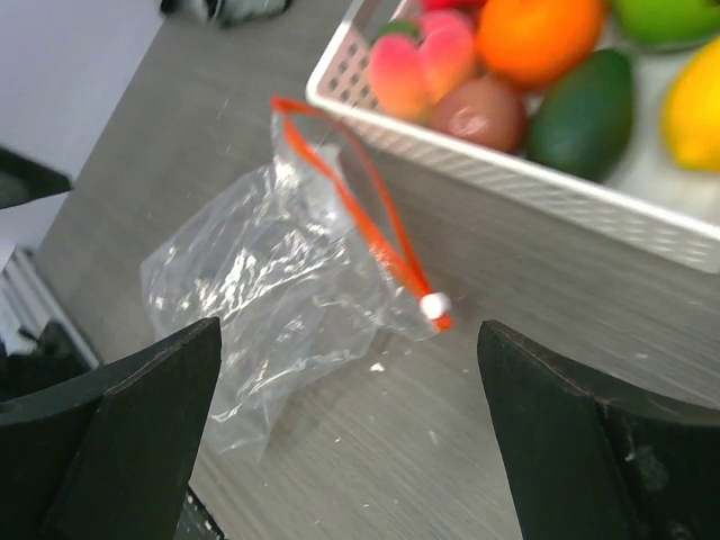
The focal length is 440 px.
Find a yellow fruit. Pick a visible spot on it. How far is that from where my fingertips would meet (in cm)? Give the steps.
Where the fingertips would meet: at (347, 328), depth ~ 14.9 cm
Yellow fruit: at (691, 115), depth ~ 22.4 cm
Forward = object depth - fingertip depth = 22.4 - 14.9 = 7.5 cm
Right of the fingertips ~ 17.5 cm
Down from the fingertips ~ -10.0 cm
Total distance = sqrt(forward**2 + right**2 + down**2) = sqrt(7.5**2 + 17.5**2 + (-10.0)**2) = 21.5 cm
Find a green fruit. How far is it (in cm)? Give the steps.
Pixel: (581, 128)
Edge pixels: (545, 95), (631, 126)
Apparent span = sqrt((631 - 545)**2 + (126 - 95)**2) = 91 px
Actual span ~ 5.0 cm
Distance from the camera = focal length * actual span / apparent span = 440 * 5.0 / 91 = 24.2 cm
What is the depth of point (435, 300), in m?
0.274
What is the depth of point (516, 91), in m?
0.279
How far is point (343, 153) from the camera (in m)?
0.406
